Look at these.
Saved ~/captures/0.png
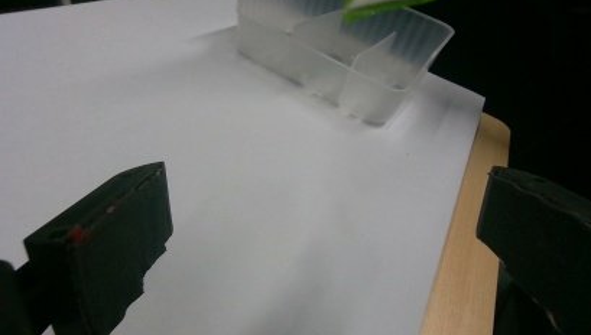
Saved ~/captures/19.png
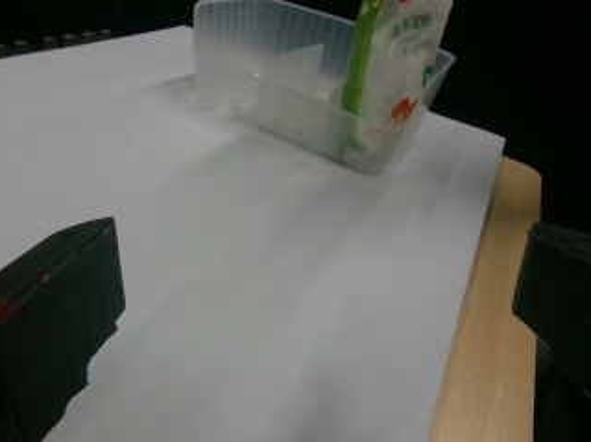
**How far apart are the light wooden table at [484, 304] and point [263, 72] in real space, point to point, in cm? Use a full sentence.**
The 3D distance between the light wooden table at [484, 304] and point [263, 72] comes to 27.1 centimeters.

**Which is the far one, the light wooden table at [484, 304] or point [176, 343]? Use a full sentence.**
When the light wooden table at [484, 304] and point [176, 343] are compared by camera distance, the farther is the light wooden table at [484, 304].

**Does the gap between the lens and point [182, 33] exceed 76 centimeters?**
no

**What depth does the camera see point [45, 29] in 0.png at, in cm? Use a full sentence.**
Along the camera's viewing axis, point [45, 29] in 0.png is 34.0 centimeters out.

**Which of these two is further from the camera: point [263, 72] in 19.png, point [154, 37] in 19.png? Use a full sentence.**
In terms of distance to the camera, between point [263, 72] in 19.png and point [154, 37] in 19.png the larger belongs to point [154, 37] in 19.png.

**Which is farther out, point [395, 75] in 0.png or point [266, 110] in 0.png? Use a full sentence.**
Comparing point [266, 110] in 0.png and point [395, 75] in 0.png, the more distant object is point [395, 75] in 0.png.

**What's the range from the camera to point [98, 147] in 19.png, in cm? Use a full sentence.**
From where the picture was taken, point [98, 147] in 19.png is about 31.8 centimeters away.

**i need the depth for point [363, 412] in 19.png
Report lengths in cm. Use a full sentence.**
Seen from the camera, point [363, 412] in 19.png lies at a depth of 19.0 centimeters.

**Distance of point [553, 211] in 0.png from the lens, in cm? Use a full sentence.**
From where the picture was taken, point [553, 211] in 0.png is about 6.5 centimeters away.

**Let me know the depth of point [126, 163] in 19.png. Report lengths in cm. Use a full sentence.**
From where the picture was taken, point [126, 163] in 19.png is about 30.9 centimeters away.

